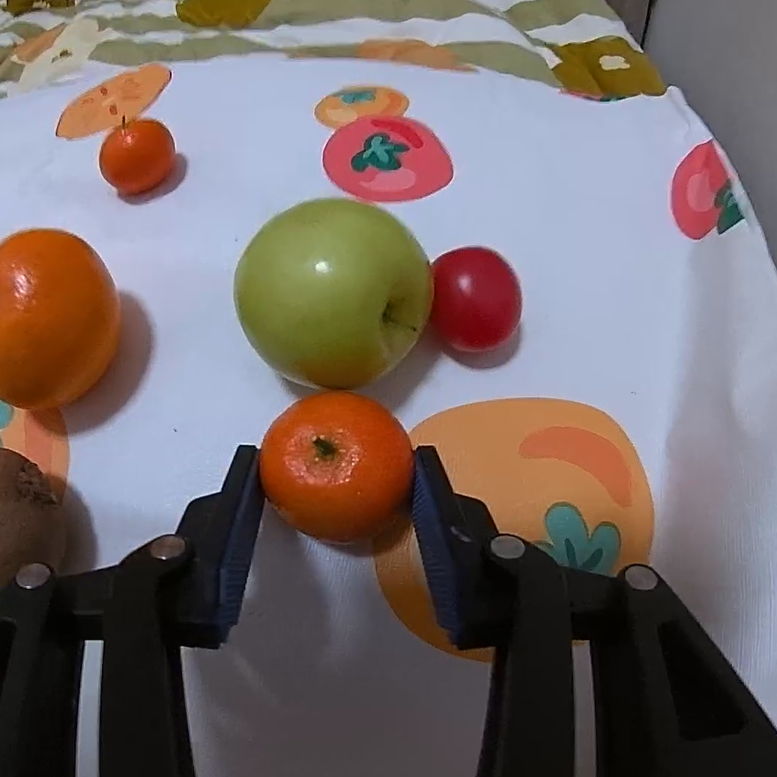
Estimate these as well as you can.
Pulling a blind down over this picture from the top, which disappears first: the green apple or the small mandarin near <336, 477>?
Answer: The green apple.
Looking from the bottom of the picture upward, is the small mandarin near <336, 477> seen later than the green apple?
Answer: No.
